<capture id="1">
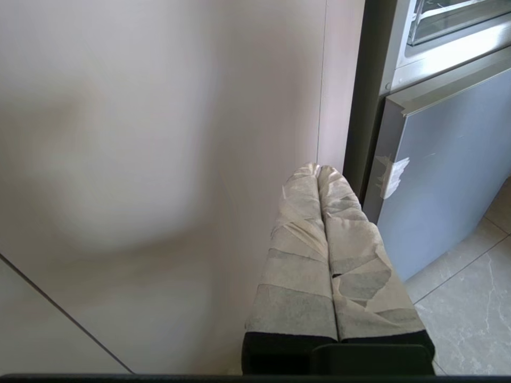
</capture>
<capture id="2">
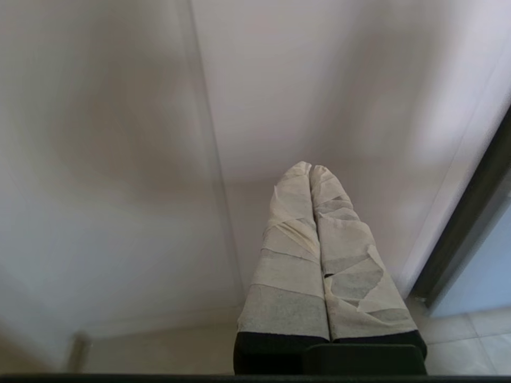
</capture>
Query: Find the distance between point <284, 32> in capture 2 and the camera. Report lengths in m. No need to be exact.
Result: 0.47 meters
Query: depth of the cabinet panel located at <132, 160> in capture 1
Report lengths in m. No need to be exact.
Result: 0.43 meters
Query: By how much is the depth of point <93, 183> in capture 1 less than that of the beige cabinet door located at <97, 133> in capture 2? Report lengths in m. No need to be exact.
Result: 0.12 meters
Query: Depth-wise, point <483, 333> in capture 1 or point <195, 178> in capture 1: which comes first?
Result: point <195, 178> in capture 1
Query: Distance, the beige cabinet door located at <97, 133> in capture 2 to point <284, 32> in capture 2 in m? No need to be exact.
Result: 0.32 meters
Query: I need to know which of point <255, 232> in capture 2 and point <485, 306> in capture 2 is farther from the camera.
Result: point <485, 306> in capture 2
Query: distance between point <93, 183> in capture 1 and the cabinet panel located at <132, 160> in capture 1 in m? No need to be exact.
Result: 0.05 meters
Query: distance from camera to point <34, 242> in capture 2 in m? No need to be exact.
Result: 0.71 meters
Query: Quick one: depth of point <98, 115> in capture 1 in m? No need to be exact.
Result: 0.38 meters
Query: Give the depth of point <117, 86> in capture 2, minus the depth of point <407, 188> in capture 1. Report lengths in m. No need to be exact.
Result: -0.18 meters
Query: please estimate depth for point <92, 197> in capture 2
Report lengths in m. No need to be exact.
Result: 0.65 meters
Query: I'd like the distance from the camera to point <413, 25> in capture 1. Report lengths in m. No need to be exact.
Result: 0.52 meters
